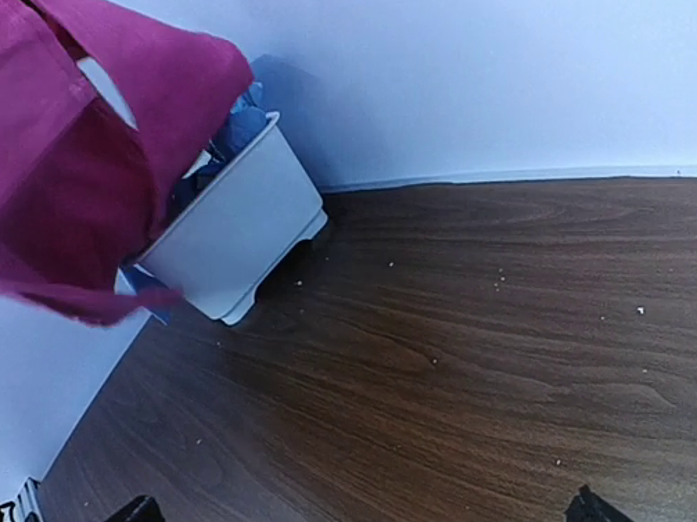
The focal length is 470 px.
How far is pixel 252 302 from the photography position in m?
0.64

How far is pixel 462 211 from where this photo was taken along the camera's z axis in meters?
0.53

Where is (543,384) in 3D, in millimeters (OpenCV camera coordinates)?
(148, 93, 327)

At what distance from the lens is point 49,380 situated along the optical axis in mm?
722

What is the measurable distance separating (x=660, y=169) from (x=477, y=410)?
0.30 m

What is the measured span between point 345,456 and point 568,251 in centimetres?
27.2

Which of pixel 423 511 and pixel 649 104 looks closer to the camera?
pixel 423 511

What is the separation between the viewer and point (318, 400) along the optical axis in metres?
0.45

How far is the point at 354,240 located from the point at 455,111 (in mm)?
208

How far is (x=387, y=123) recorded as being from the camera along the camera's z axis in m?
0.59

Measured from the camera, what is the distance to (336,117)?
2.043ft

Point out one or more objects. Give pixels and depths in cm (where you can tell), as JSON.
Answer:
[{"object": "cloth", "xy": [33, 159]}, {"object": "tub", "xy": [234, 222], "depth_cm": 57.8}]

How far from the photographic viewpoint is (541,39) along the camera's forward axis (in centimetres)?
38.4

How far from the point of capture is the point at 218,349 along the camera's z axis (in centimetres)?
61.2

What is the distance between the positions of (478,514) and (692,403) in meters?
0.17

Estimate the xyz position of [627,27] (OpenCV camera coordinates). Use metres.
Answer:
(0.239, -0.206, 0.324)

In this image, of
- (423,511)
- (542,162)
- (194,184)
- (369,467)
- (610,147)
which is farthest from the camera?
(194,184)

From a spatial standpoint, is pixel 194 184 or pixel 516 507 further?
pixel 194 184
